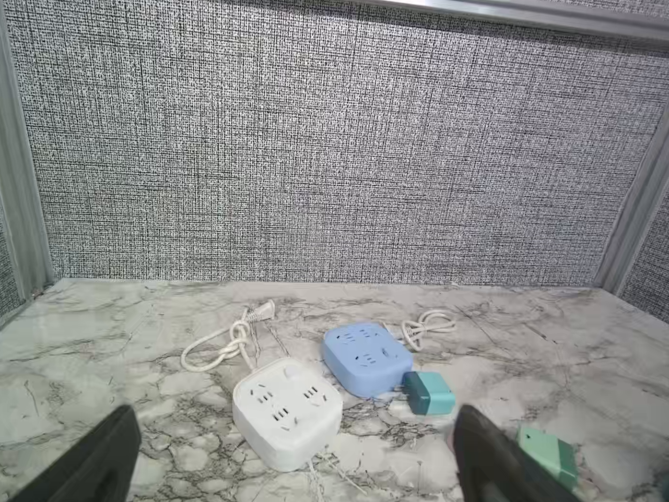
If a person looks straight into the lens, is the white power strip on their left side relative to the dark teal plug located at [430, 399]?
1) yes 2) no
2) no

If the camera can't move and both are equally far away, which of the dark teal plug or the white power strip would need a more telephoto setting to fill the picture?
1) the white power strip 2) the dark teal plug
2) the dark teal plug

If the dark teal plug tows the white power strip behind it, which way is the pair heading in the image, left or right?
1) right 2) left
1) right

